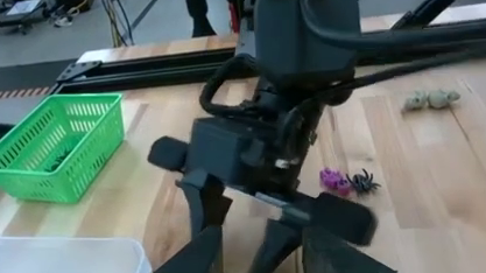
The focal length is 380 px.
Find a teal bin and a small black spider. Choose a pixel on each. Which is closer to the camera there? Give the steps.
Teal bin: pixel (61, 123), depth ≈ 50.8 cm
Small black spider: pixel (364, 186), depth ≈ 35.9 cm
Depths: 35.9 < 50.8
Answer: small black spider
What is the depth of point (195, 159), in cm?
28.0
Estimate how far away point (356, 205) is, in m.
0.249
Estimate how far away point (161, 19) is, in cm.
327.5
